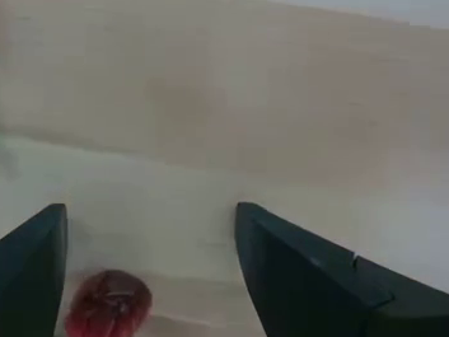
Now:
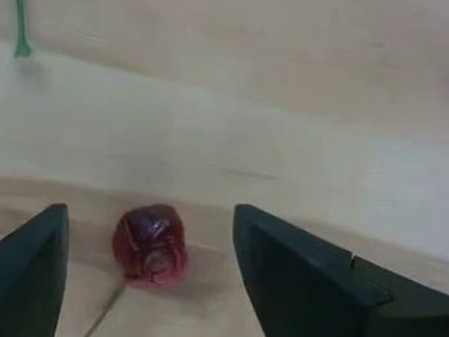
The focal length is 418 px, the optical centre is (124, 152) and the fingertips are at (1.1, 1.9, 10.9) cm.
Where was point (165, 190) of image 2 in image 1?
[137, 264]
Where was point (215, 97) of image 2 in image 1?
[186, 168]
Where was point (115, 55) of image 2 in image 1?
[81, 136]
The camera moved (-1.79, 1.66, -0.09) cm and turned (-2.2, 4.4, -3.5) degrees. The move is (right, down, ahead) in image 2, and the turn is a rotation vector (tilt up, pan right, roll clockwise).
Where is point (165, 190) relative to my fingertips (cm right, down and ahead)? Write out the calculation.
In image 1: (137, 264)
Lens distortion: small
Corrected for the turn = (137, 264) rotated by (2.2, -4.4, 3.5) degrees = (99, 247)
Disparity in x = 99 - 165 = -66 px
Pixels from centre = 99 - 124 = -25 px
Depth = (focal length * move right - pixels from centre * move ahead) / disparity = (418 * (-1.79) - (-25) * (-0.09)) / (-66) = (-748.22 - 2.25) / (-66) = -750.47 / (-66) = 11.4 cm
Right of the camera = (x - centre x) * depth / focal length = (165 - 124) * 11.4 / 418 = 1.1 cm
Down from the camera = (y - centre y) * depth / focal length = (190 - 152) * 11.4 / 418 = 1.0 cm
Offset = (right, down, depth) - fingertips = (1.1, 1.0, 11.4) - (1.1, 1.9, 10.9) = (0.0, -0.9, 0.5) cm
Between the fingers? maybe
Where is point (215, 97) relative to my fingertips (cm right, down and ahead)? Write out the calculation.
In image 1: (186, 168)
Lens distortion: small
Corrected for the turn = (186, 168) rotated by (2.2, -4.4, 3.5) degrees = (153, 155)
Disparity in x = 153 - 215 = -62 px
Pixels from centre = 153 - 124 = 29 px
Depth = (focal length * move right - pixels from centre * move ahead) / disparity = (418 * (-1.79) - 29 * (-0.09)) / (-62) = (-748.22 - (-2.61)) / (-62) = -745.61 / (-62) = 12.0 cm
Right of the camera = (x - centre x) * depth / focal length = (215 - 124) * 12.0 / 418 = 2.6 cm
Down from the camera = (y - centre y) * depth / focal length = (97 - 152) * 12.0 / 418 = -1.6 cm
Offset = (right, down, depth) - fingertips = (2.6, -1.6, 12.0) - (1.1, 1.9, 10.9) = (1.5, -3.5, 1.1) cm
Between the fingers? no
